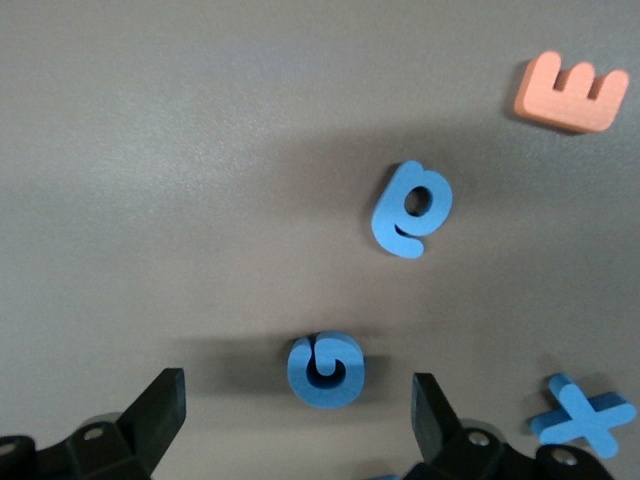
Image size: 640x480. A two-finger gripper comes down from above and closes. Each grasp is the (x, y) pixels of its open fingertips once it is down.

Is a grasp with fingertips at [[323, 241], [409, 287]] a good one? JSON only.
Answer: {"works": false, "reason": "misses"}

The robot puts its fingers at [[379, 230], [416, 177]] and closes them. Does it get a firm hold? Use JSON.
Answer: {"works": false, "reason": "too_narrow"}

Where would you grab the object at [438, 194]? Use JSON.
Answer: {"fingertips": [[354, 179], [461, 240]]}

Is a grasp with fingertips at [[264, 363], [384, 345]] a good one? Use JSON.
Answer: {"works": true}

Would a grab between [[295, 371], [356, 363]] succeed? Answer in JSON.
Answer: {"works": false, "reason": "too_narrow"}

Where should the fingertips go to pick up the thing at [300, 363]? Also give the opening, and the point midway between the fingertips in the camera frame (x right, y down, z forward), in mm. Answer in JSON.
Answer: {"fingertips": [[263, 360], [388, 373]], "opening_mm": 53, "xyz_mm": [1, 52, 163]}

